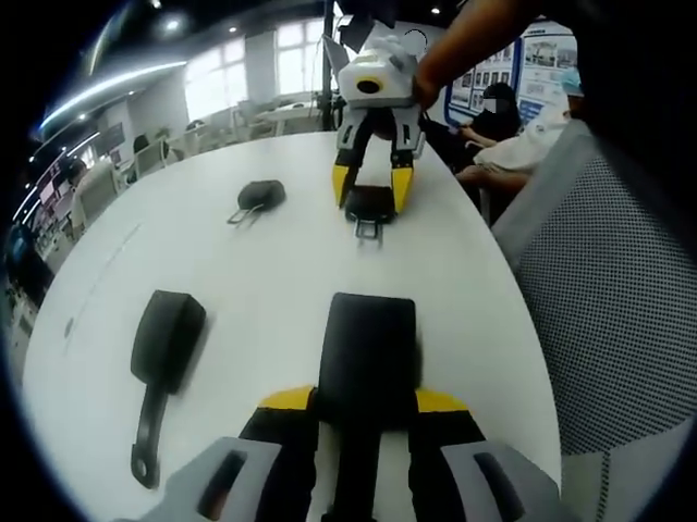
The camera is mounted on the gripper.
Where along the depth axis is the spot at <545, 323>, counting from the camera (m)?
0.160
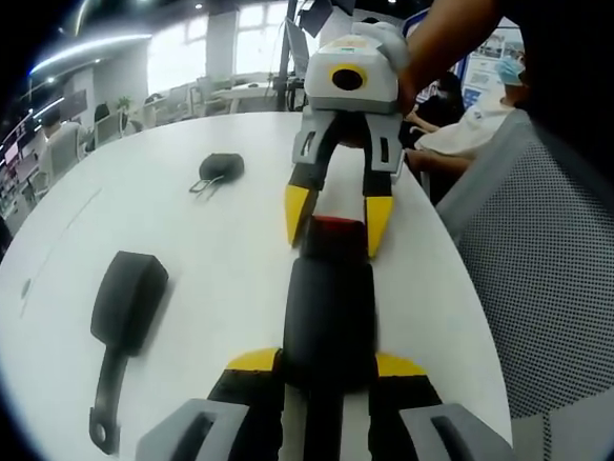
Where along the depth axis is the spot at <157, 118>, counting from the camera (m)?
2.906
